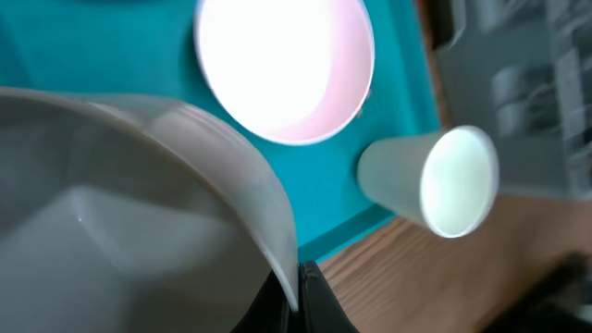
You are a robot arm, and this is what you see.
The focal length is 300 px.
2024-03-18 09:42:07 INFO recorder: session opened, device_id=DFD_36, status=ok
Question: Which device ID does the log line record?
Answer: The log line records the device ID DFD_36.

Question: Camera-to-spot at pixel 89,301 range? Round it. Reply in plain English.
Answer: Somewhere near 12 centimeters.

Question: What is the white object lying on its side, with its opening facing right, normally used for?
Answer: Holding drinks

Question: How far away from the viewer does the grey-green bowl at pixel 121,213 sit? Round it. Reply in plain English.
Answer: The grey-green bowl at pixel 121,213 sits about 13 centimeters away.

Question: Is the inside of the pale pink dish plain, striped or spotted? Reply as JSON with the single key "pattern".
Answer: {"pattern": "plain"}

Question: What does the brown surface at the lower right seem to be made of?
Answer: Wood

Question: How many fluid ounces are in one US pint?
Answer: 16 fluid ounces

